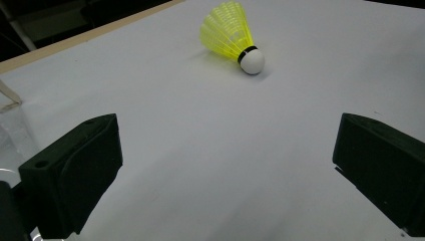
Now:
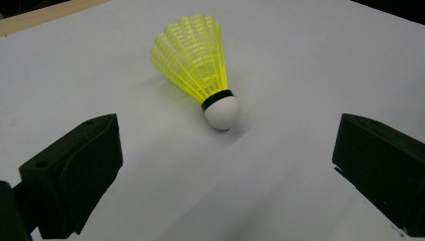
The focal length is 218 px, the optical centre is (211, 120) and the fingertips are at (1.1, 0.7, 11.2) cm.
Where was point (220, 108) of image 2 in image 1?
[250, 58]
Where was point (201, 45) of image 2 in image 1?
[235, 19]
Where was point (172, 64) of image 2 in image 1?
[216, 34]
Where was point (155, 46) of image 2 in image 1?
[204, 24]
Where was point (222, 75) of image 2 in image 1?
[249, 37]
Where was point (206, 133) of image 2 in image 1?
[242, 78]
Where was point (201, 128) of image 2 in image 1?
[238, 75]
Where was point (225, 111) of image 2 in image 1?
[253, 59]
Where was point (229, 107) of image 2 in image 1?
[256, 56]
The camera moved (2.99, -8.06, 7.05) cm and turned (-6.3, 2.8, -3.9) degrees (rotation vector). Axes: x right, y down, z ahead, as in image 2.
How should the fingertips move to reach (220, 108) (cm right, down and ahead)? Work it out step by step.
Same point in image 1: (250, 58)
Lens distortion: small
Corrected for the turn = (250, 58) rotated by (6.3, -2.8, 3.9) degrees = (245, 34)
Shift in y = 34 - 108 = -74 px
Pixels from centre = 34 - 120 = -86 px
Depth = (focal length * move down - pixels from centre * move ahead) / shift = (218 * (-8.06) - (-86) * 7.05) / (-74) = (-1757.08 - (-606.3)) / (-74) = -1150.78 / (-74) = 15.6 cm
Right of the camera = (x - centre x) * depth / focal length = (220 - 211) * 15.6 / 218 = 0.6 cm
Down from the camera = (y - centre y) * depth / focal length = (108 - 120) * 15.6 / 218 = -0.9 cm
From the fingertips = (right, down, depth) - fingertips = (0.6, -0.9, 15.6) - (1.1, 0.7, 11.2) = (-0.5, -1.6, 4.4) cm
Would closing now pinch that exact spot? no
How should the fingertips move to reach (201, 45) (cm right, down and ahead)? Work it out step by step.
Same point in image 1: (235, 19)
Lens distortion: small
Corrected for the turn = (235, 19) rotated by (6.3, -2.8, 3.9) degrees = (233, -10)
Shift in y = -10 - 45 = -55 px
Pixels from centre = -10 - 120 = -130 px
Depth = (focal length * move down - pixels from centre * move ahead) / shift = (218 * (-8.06) - (-130) * 7.05) / (-55) = (-1757.08 - (-916.5)) / (-55) = -840.58 / (-55) = 15.3 cm
Right of the camera = (x - centre x) * depth / focal length = (201 - 211) * 15.3 / 218 = -0.7 cm
Down from the camera = (y - centre y) * depth / focal length = (45 - 120) * 15.3 / 218 = -5.3 cm
From the fingertips = (right, down, depth) - fingertips = (-0.7, -5.3, 15.3) - (1.1, 0.7, 11.2) = (-1.8, -6.0, 4.1) cm
Would closing now pinch that exact spot? no
